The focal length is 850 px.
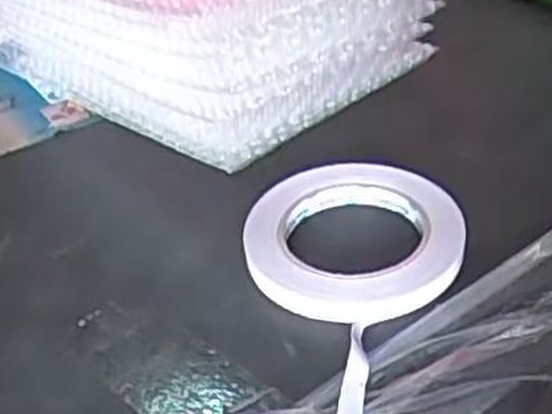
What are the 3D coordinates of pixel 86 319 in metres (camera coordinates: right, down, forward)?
(-0.095, 0.057, 0.432)

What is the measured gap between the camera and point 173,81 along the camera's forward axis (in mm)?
494

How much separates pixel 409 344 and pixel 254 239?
10.3cm

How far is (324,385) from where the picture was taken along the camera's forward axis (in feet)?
1.24

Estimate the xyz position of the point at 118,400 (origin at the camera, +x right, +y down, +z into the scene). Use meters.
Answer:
(-0.072, 0.088, 0.390)

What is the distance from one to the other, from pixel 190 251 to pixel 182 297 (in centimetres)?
3.1

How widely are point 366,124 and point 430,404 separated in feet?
0.76

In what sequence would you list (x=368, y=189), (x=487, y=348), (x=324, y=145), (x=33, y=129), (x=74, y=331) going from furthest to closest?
(x=33, y=129) > (x=324, y=145) > (x=368, y=189) > (x=74, y=331) > (x=487, y=348)

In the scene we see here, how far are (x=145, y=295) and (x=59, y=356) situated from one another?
55 millimetres

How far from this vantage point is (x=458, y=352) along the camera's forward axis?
0.39m

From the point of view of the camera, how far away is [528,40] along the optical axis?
646 millimetres

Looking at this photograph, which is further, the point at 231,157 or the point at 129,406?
the point at 231,157

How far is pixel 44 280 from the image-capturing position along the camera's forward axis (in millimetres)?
457

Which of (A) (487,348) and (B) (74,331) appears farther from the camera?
(B) (74,331)

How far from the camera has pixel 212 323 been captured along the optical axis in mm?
427

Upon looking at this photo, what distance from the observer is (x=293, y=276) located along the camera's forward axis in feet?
1.40

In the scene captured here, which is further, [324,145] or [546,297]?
[324,145]

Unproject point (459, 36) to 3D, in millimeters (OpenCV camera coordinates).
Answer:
(135, -125, 619)

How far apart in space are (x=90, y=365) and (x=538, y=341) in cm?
21.1

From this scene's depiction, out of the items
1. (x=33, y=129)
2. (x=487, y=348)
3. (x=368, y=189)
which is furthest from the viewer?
(x=33, y=129)

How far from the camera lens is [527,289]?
418mm

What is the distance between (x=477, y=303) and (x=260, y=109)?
179mm

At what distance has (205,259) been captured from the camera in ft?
1.50
